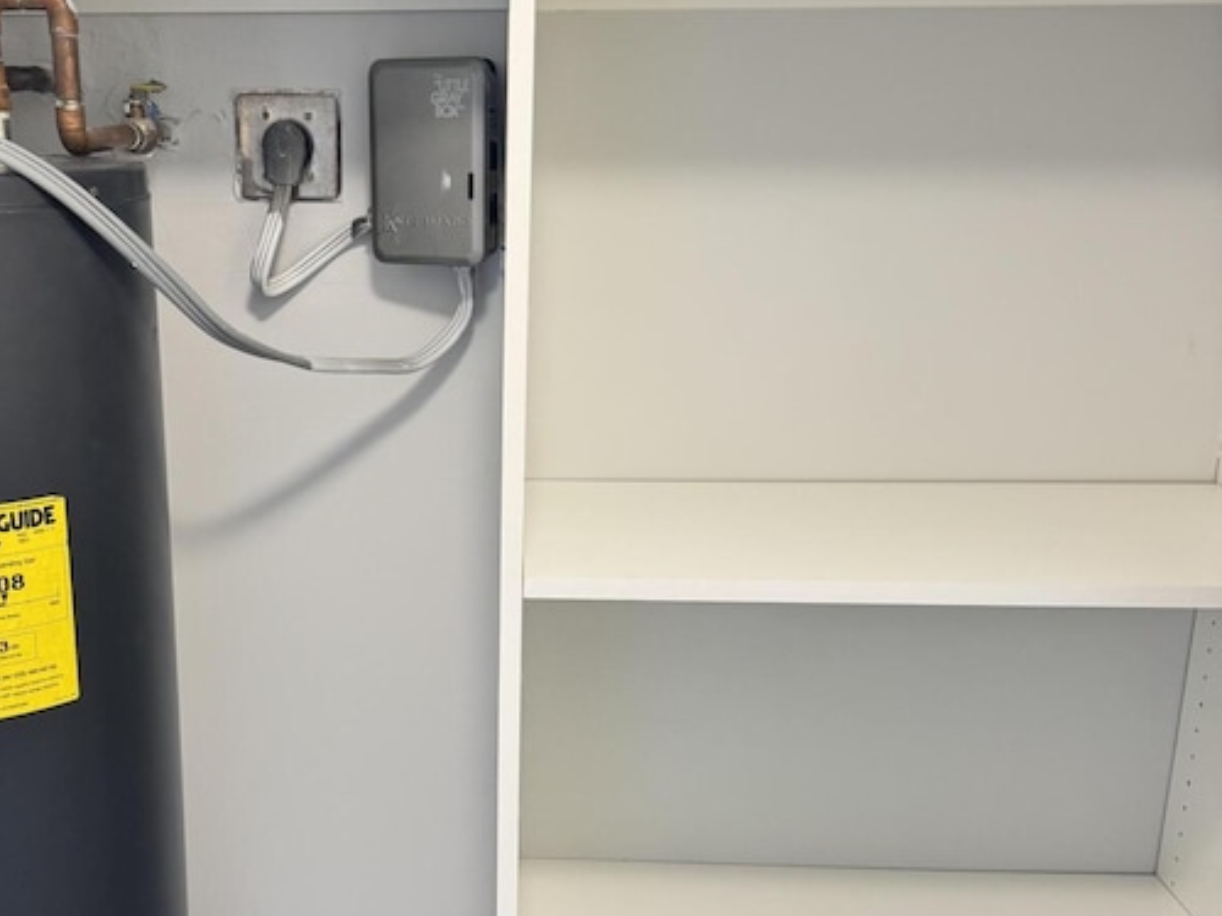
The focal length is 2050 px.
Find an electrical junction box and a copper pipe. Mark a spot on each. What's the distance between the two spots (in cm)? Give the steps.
Electrical junction box: at (434, 160), depth ≈ 208.5 cm
Copper pipe: at (59, 69), depth ≈ 193.0 cm
Difference in the image plane ≈ 35.6 cm
Depth difference = 208.5 - 193.0 = 15.5 cm
Total distance = sqrt(difference in the image plane^2 + depth difference^2) = sqrt(35.6^2 + 15.5^2) = 38.8 cm
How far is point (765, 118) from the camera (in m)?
2.145
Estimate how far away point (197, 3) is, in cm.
213.1
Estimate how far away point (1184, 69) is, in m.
2.110
